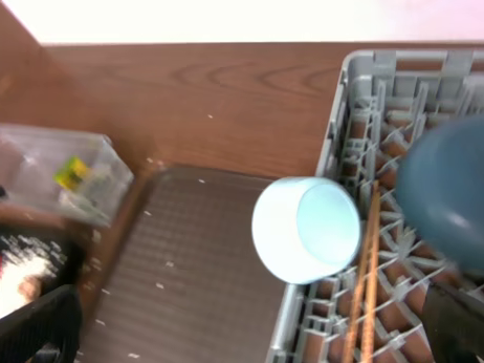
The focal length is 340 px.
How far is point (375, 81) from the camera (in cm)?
52.4
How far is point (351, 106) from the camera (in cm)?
54.5
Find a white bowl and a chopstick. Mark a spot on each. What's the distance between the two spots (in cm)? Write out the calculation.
White bowl: pixel (306, 221), depth ≈ 32.7 cm
Chopstick: pixel (373, 214), depth ≈ 45.3 cm
Difference in the image plane ≈ 11.0 cm
Depth difference = 45.3 - 32.7 = 12.6 cm
Total distance = sqrt(difference in the image plane^2 + depth difference^2) = sqrt(11.0^2 + 12.6^2) = 16.7 cm
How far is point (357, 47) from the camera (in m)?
0.635
